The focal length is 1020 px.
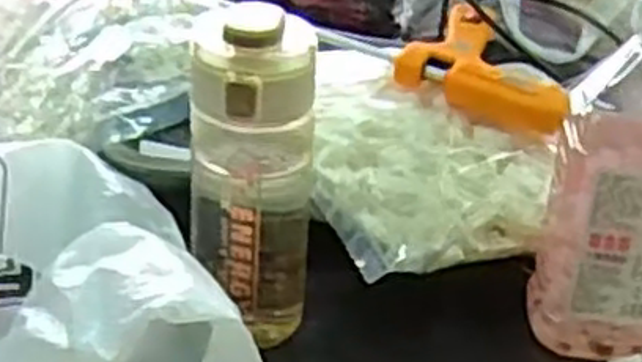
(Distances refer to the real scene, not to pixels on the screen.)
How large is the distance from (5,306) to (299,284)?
0.166m

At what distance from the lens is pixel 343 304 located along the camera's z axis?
661 millimetres

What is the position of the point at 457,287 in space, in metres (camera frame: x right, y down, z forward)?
(0.089, 0.070, 0.666)

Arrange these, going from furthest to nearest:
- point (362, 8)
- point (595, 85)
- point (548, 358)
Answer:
point (362, 8)
point (548, 358)
point (595, 85)

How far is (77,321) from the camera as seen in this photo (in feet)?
1.591

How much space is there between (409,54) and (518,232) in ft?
0.480

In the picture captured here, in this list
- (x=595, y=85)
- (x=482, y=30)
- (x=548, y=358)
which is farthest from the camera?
(x=482, y=30)

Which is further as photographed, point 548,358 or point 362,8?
point 362,8

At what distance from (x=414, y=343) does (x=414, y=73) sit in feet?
0.612

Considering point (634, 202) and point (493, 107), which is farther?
point (493, 107)

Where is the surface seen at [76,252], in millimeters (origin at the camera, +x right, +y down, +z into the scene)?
(-126, 37, 538)

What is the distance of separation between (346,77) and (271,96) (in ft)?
0.576

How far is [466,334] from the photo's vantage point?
633 millimetres

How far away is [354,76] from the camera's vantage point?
2.322 feet

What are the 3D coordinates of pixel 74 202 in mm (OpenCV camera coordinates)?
(-141, 12, 597)

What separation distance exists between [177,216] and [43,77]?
0.192 meters

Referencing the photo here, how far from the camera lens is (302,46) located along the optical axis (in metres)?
0.561

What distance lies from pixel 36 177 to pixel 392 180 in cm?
21.0

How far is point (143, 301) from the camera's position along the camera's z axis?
46.7cm

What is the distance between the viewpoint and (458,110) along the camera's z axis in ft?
2.246

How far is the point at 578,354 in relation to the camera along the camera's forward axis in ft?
2.044

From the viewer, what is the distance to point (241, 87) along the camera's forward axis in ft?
1.715
